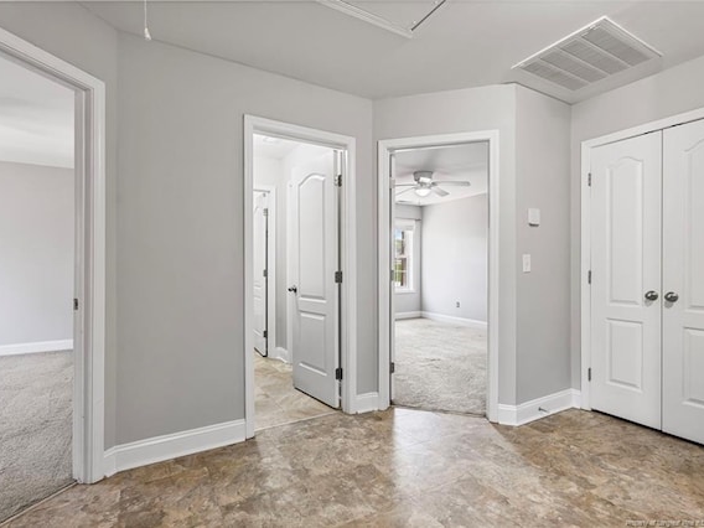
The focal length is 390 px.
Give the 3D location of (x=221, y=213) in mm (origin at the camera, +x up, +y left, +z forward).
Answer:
(330, 857, 2584)

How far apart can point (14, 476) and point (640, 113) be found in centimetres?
460

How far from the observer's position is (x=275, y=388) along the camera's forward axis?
3724mm

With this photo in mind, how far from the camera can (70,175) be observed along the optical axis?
551 centimetres

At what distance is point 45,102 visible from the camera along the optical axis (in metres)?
3.44

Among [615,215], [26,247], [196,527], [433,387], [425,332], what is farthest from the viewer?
[425,332]

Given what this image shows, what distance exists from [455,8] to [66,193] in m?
5.69

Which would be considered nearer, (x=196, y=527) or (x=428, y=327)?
(x=196, y=527)

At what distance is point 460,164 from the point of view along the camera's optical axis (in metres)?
5.37

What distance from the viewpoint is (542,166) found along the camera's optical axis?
3012 mm

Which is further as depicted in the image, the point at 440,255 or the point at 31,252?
the point at 440,255

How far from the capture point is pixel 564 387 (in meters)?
3.15

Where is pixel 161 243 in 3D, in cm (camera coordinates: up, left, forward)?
(12, 115, 240)

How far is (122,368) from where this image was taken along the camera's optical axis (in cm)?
228

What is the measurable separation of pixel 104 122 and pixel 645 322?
3.75 meters

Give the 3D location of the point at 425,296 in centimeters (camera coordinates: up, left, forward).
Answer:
(-75, -170, 887)

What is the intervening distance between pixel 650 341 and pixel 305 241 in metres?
2.80

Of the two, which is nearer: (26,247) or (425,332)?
(26,247)

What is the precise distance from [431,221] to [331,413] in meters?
6.28

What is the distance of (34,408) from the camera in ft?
10.7

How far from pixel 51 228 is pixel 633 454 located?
6.82 meters

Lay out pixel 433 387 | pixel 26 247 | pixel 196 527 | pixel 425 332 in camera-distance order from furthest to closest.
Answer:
pixel 425 332 > pixel 26 247 > pixel 433 387 > pixel 196 527

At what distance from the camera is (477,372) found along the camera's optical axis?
432 cm
